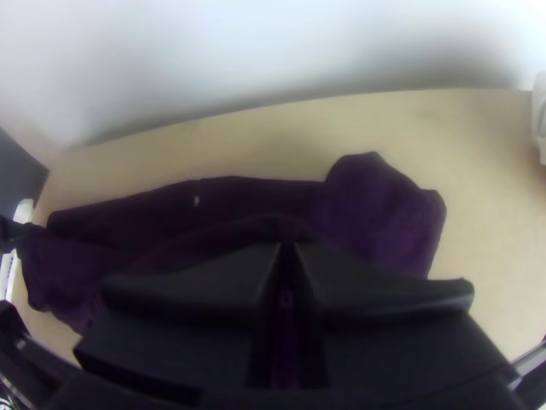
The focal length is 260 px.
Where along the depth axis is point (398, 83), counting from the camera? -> About 363 mm.
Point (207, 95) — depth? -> About 464 mm.
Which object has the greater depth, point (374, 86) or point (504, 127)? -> Point (374, 86).
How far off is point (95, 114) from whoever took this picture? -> About 557 mm.
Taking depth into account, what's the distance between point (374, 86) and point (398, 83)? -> About 44 mm.
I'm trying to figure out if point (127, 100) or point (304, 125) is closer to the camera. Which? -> Point (304, 125).
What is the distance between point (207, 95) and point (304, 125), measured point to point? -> About 282 mm.
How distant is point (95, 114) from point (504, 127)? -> About 831 mm.
